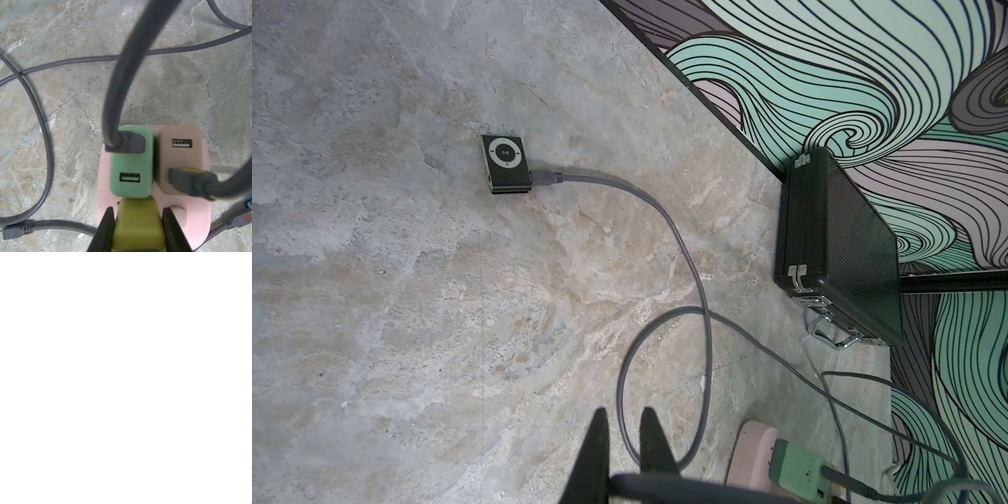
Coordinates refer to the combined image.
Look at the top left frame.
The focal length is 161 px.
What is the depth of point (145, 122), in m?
0.179
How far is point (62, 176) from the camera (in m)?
0.171
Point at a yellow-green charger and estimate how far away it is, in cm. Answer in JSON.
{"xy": [138, 234], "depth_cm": 6.9}
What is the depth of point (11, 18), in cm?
20.6
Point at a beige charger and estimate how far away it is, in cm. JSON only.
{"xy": [179, 157], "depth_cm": 9.8}
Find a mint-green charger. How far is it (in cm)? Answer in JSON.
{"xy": [139, 167], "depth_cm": 9.1}
